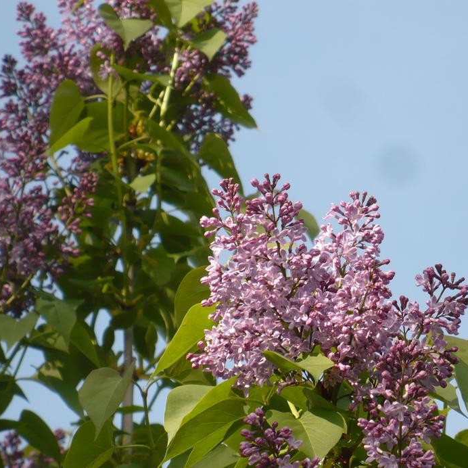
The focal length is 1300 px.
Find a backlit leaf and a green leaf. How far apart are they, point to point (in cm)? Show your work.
Backlit leaf: pixel (104, 393), depth ≈ 86.7 cm
Green leaf: pixel (206, 427), depth ≈ 75.4 cm
Gap in the image plane ≈ 7.7 cm
Depth gap = 86.7 − 75.4 = 11.3 cm
Straight-line distance = √(gap in the image plane² + depth gap²) = √(7.7² + 11.3²) = 13.7 cm
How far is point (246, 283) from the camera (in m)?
0.740
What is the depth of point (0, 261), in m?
1.215
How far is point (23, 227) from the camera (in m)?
1.218
